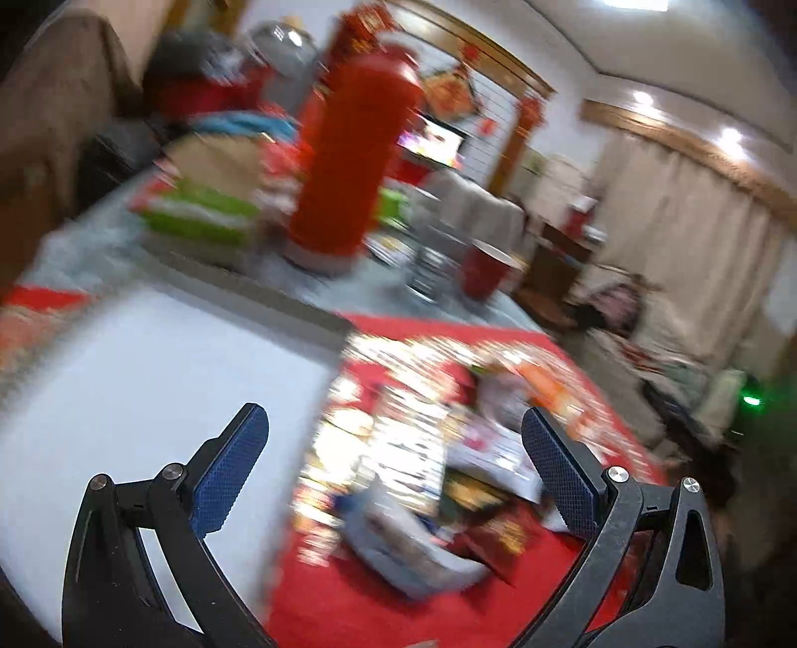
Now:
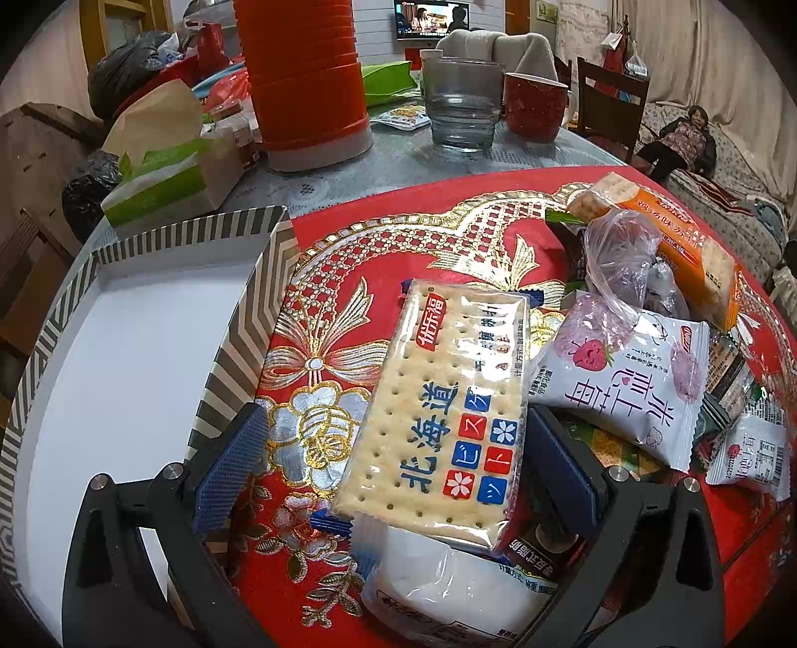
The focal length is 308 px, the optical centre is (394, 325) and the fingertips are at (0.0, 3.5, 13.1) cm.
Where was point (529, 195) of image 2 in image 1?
[457, 344]
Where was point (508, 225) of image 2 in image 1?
[439, 362]
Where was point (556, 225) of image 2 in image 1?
[469, 369]
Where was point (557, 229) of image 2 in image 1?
[468, 372]
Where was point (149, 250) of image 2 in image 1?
[212, 283]
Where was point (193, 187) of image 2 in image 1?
[230, 239]
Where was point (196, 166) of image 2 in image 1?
[244, 229]
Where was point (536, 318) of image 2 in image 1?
[448, 421]
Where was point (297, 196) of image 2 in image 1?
[303, 290]
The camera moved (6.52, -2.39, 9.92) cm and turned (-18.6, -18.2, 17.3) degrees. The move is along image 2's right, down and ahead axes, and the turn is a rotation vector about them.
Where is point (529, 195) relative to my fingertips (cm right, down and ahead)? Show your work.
In image 1: (457, 344)
Lens distortion: too large to triangulate
Estimated depth ≈ 22.4 cm
Right of the camera ≈ 11.4 cm
Down from the camera ≈ -10.9 cm
Offset = (right, down, depth) - fingertips = (11.4, -10.9, 22.4) - (0.0, 3.5, 13.1) = (11.4, -14.4, 9.3) cm
Between the fingers? no
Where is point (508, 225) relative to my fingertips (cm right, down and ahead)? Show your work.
In image 1: (439, 362)
Lens distortion: too large to triangulate
Estimated depth ≈ 19.8 cm
Right of the camera ≈ 8.0 cm
Down from the camera ≈ -7.1 cm
Offset = (right, down, depth) - fingertips = (8.0, -7.1, 19.8) - (0.0, 3.5, 13.1) = (8.0, -10.6, 6.7) cm
Between the fingers? no
